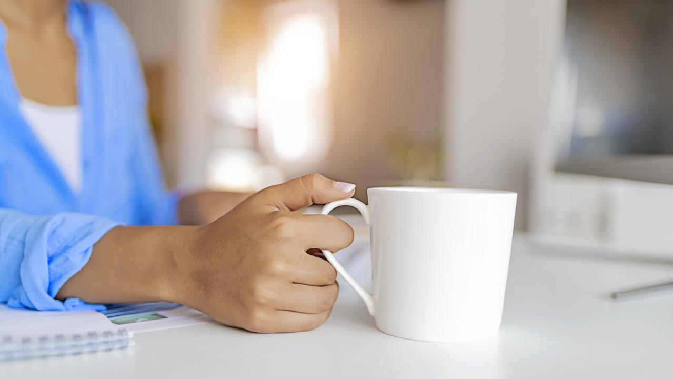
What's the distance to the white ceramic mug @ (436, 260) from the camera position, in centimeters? Approx. 42.2 centimeters.
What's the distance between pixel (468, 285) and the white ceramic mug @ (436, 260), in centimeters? Approx. 2.3 centimeters.
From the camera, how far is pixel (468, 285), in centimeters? Approx. 42.5 centimeters.
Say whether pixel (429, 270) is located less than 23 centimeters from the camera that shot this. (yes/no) No.
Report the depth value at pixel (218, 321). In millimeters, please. Approx. 462 millimeters.
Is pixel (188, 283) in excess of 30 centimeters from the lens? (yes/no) Yes.
